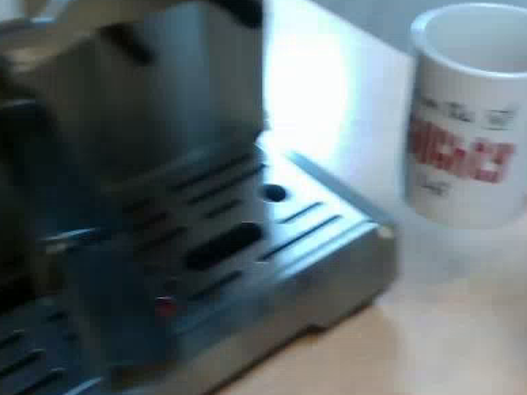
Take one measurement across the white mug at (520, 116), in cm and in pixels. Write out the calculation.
Actual size ~ 10.9 cm
Opposite edges: (515, 216), (526, 9)
Size in pixels = sqrt((526 - 515)**2 + (216 - 9)**2) = 207 px
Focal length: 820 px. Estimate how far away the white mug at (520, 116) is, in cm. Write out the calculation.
Depth = focal length * actual size / size in pixels = 820 * 10.9 / 207 = 43.2 cm
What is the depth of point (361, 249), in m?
0.48
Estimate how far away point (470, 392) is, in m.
0.48
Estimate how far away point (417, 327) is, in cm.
51.1
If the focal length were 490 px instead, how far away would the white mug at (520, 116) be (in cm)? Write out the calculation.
Depth = focal length * actual size / size in pixels = 490 * 10.9 / 207 = 25.8 cm
